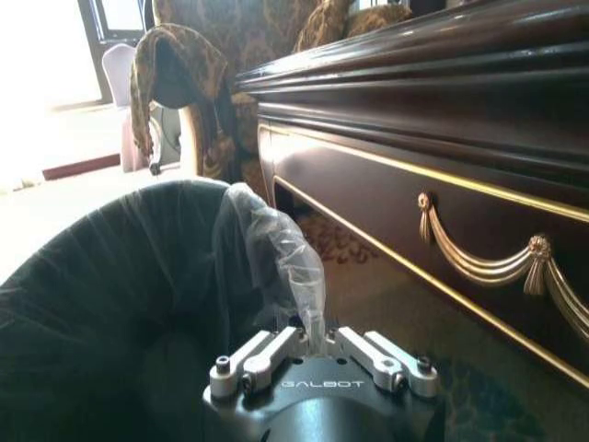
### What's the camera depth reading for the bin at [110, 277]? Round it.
9 in

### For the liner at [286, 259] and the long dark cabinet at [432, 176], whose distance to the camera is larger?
the long dark cabinet

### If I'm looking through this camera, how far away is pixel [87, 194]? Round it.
92 in

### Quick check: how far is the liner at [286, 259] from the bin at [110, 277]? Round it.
5 in

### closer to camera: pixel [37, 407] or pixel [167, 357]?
pixel [37, 407]

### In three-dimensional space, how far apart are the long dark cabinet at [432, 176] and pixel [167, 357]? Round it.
11 in

